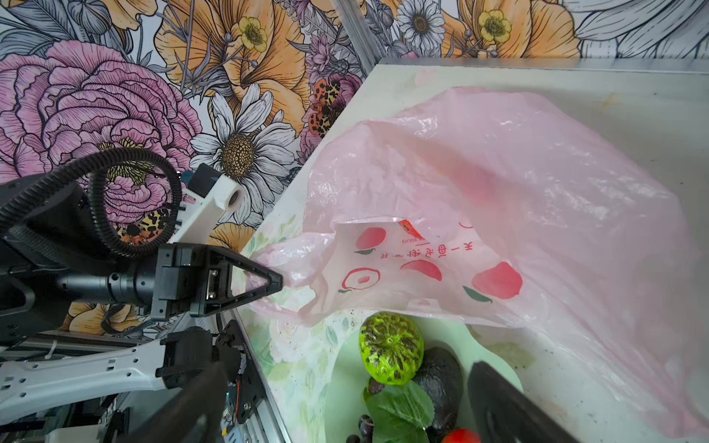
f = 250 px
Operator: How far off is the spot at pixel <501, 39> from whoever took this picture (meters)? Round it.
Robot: 0.46 meters or so.
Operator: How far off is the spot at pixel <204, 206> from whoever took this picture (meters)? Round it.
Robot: 0.25 meters or so.
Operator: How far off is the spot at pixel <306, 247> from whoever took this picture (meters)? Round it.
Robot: 0.26 meters or so.
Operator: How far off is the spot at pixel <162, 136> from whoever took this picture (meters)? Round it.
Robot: 0.54 meters or so.
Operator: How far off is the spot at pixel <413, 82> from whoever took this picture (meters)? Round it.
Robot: 0.58 meters or so.
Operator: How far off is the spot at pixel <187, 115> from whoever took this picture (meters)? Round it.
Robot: 0.55 meters or so.
